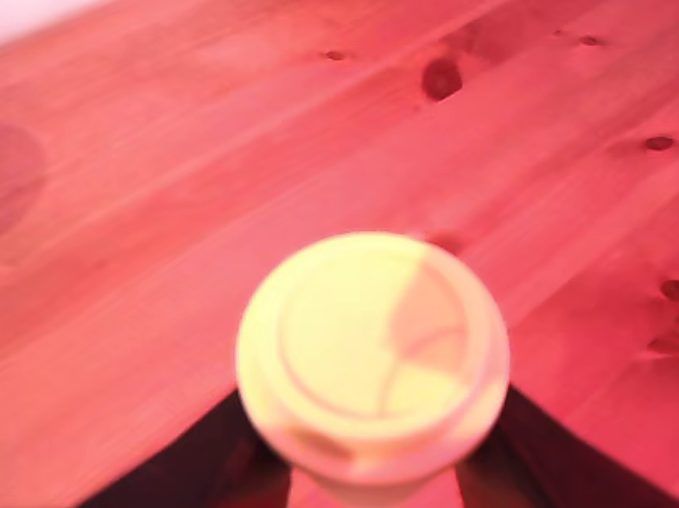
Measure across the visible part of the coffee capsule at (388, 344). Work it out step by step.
Real span ≈ 3.4 cm
Opposite edges: (280, 453), (466, 267)
Span in pixels = sqrt((466 - 280)^2 + (453 - 267)^2) = 263 px
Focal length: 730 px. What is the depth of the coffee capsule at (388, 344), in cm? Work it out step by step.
Distance = focal length * real span / span in pixels = 730 * 3.4 / 263 = 9.4 cm
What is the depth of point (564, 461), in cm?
8.6
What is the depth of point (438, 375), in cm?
8.7
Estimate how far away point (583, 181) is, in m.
0.42
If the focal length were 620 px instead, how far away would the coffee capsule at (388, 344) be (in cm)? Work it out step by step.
Distance = focal length * real span / span in pixels = 620 * 3.4 / 263 = 8.0 cm
